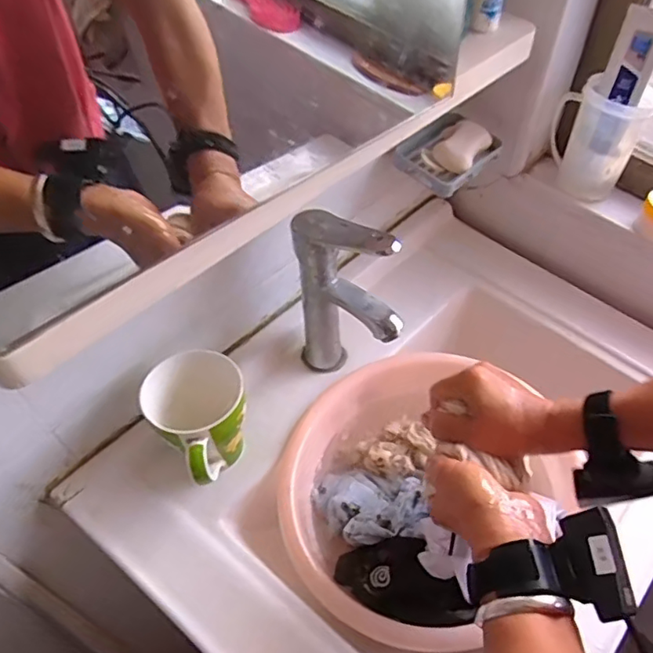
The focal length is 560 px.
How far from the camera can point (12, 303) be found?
698 mm

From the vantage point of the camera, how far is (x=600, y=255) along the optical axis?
0.69m

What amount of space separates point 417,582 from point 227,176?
477mm

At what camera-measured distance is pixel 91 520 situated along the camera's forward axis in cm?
53.9

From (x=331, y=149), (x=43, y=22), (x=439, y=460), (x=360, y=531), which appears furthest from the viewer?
(x=331, y=149)

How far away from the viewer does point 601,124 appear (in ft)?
2.09

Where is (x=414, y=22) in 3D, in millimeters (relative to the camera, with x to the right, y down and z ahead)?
(139, -453, 891)

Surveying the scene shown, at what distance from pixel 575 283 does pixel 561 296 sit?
0.03 m

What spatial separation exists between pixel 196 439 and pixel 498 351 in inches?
14.57

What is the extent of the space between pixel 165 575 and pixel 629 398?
0.42m

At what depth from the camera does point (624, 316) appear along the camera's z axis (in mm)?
683

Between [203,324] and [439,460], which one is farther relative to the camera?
[203,324]

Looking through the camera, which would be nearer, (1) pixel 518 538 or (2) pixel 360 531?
(1) pixel 518 538

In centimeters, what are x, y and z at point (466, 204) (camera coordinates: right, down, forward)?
(20.6, -17.3, 81.3)

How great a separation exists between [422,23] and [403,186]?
11.02 inches

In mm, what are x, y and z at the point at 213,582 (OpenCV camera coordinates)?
(-99, 230, 495)

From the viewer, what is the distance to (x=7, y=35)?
2.084 feet

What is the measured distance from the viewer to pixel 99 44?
140.2 centimetres

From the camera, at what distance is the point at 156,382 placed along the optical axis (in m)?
0.52

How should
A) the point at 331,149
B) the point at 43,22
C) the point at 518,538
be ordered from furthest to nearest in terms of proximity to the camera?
the point at 331,149
the point at 43,22
the point at 518,538

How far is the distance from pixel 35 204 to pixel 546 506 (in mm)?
603

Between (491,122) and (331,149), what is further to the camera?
(331,149)

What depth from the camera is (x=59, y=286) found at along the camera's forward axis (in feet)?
2.43
